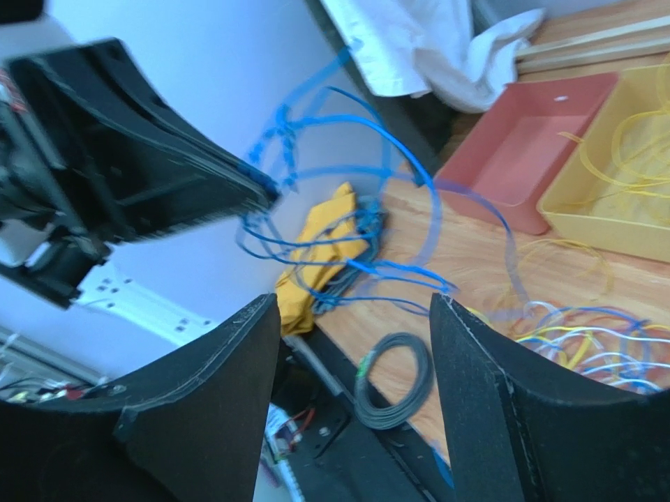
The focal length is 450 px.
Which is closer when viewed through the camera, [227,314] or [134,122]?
[134,122]

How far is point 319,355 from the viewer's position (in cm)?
71.0

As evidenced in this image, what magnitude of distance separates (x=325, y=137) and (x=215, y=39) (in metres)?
0.259

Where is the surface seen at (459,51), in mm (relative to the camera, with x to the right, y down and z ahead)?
(222, -356, 787)

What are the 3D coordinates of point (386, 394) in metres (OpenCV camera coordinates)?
(0.064, 0.176, 0.551)

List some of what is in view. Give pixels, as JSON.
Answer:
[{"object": "blue cable", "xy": [359, 215]}]

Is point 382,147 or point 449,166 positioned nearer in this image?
point 449,166

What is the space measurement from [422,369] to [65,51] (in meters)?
0.448

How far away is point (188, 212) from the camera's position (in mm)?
244

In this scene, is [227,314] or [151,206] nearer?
[151,206]

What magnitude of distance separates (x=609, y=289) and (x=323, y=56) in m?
0.654

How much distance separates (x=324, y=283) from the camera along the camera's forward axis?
0.739m

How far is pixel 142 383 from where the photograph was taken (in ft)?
0.256

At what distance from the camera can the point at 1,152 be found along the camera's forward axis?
0.840 feet

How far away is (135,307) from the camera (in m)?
0.551

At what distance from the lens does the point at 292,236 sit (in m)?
0.913

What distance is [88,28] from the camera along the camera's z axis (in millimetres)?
705

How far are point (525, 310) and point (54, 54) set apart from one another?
0.454 meters
